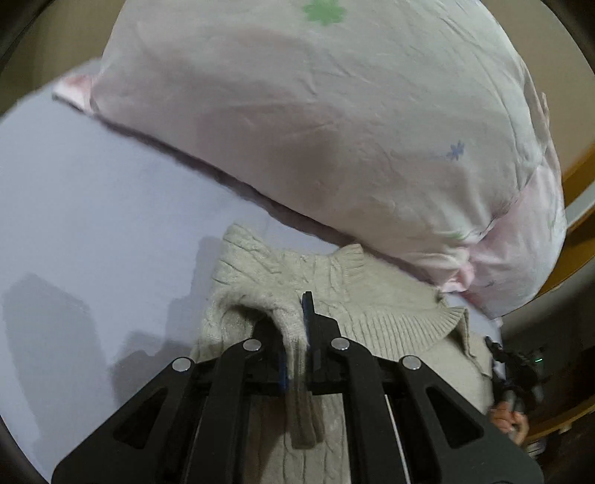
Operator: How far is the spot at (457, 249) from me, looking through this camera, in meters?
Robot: 0.231 meters, roughly.
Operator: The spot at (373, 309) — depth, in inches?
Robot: The camera is 7.4 inches from the spot at (373, 309).
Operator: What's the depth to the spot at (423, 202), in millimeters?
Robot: 165 millimeters or so.
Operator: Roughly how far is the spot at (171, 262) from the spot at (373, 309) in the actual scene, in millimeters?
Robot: roughly 163 millimeters
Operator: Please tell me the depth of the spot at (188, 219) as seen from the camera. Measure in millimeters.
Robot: 138 millimeters from the camera.
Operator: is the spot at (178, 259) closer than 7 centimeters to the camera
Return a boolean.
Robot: False
